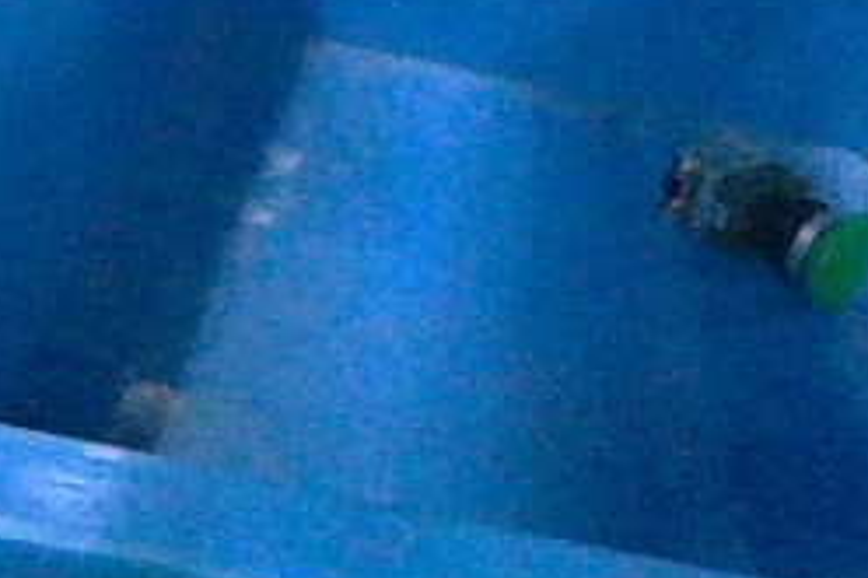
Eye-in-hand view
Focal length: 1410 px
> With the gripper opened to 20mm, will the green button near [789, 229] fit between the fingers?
nope
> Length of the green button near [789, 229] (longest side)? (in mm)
80
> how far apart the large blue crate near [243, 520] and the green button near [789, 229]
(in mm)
399
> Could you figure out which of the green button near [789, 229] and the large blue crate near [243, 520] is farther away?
green button
